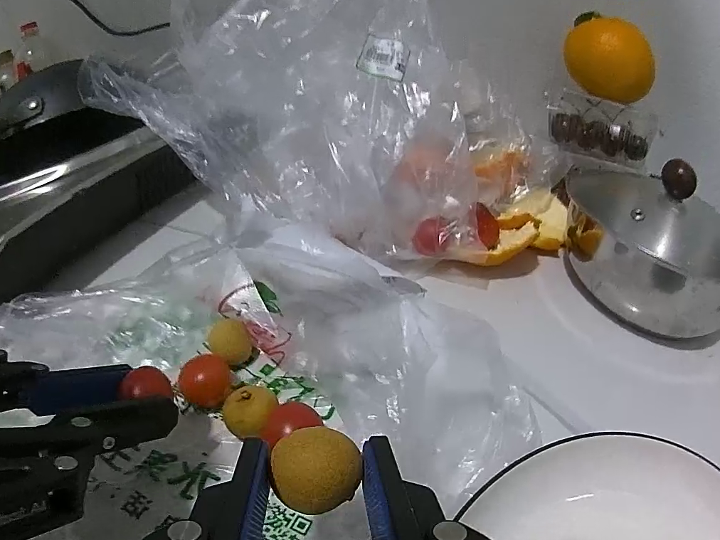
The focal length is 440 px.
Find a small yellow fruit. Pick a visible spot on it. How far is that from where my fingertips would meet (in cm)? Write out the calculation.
Where the fingertips would meet: pixel (317, 454), depth: about 12.9 cm
Small yellow fruit: pixel (247, 409), depth: about 19.7 cm
Ahead = object depth - fingertip depth = 19.7 - 12.9 = 6.8 cm
Right of the fingertips: about -3.1 cm
Down from the fingertips: about -0.2 cm
Straight-line distance = sqrt(ahead^2 + right^2 + down^2) = sqrt(6.8^2 + (-3.1)^2 + (-0.2)^2) = 7.5 cm
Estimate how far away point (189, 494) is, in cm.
18.8
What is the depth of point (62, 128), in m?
0.370
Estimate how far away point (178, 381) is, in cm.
23.9
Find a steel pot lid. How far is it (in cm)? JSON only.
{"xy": [650, 213], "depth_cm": 21.8}
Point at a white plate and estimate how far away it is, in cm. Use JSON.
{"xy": [666, 525], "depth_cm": 13.4}
